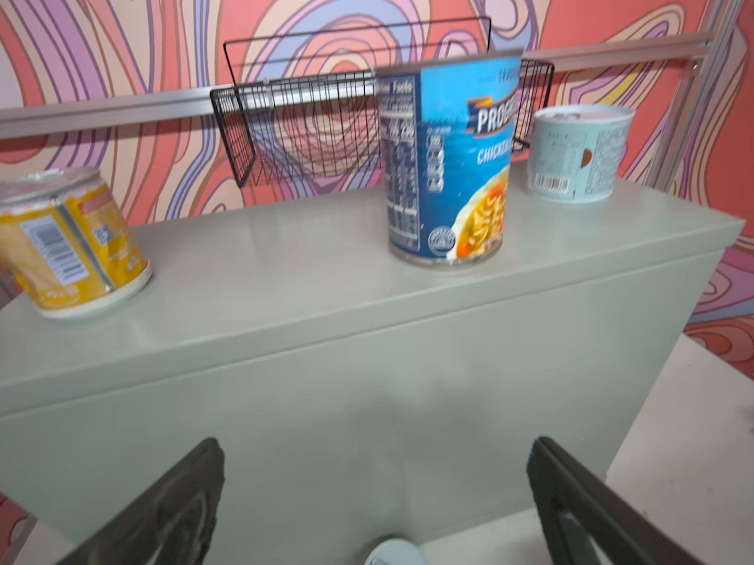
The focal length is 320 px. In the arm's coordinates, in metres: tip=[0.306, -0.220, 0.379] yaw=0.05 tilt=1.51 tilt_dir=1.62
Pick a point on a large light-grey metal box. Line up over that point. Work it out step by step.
Large light-grey metal box: at (374, 379)
Spot straight below the gripper: (377, 500)
Gap right in the picture: about -0.003 m
Gap up in the picture: about 0.105 m
Picture right, in the arm's axes = (cos(yaw), sin(yaw)) = (cos(0.05), sin(0.05)) = (0.999, 0.050)
Picture up, in the arm's axes = (-sin(yaw), cos(yaw)) = (-0.050, 0.999)
Move = gap right * picture right + gap up * picture up = -0.003 * (0.999, 0.050) + 0.105 * (-0.050, 0.999) = (-0.008, 0.105) m
Target = tip + move = (0.306, -0.220) + (-0.008, 0.105) = (0.298, -0.115) m
Distance to move = sqrt((-0.008)^2 + 0.105^2) = 0.105 m
Lined up already (within 0.02 m)? 0.105 >= 0.02, so no
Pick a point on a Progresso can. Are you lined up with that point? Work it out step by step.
Progresso can: at (446, 102)
Spot straight below the gripper: (377, 500)
Gap right in the picture: about 0.044 m
Gap up in the picture: about 0.130 m
Picture right, in the arm's axes = (cos(yaw), sin(yaw)) = (cos(0.05), sin(0.05)) = (0.999, 0.050)
Picture up, in the arm's axes = (-sin(yaw), cos(yaw)) = (-0.050, 0.999)
Move = gap right * picture right + gap up * picture up = 0.044 * (0.999, 0.050) + 0.130 * (-0.050, 0.999) = (0.037, 0.132) m
Target = tip + move = (0.306, -0.220) + (0.037, 0.132) = (0.343, -0.088) m
Distance to move = sqrt(0.037^2 + 0.132^2) = 0.137 m
Lined up (within 0.02 m)? 0.137 >= 0.02, so no
